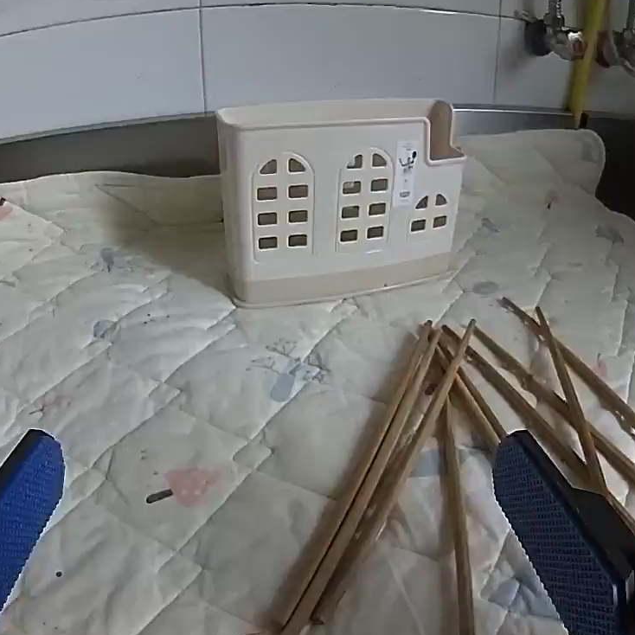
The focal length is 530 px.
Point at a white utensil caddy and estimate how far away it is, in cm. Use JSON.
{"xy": [343, 195], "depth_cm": 38.1}
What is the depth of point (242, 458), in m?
0.28
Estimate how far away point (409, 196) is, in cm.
39.7
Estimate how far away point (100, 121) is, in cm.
49.9
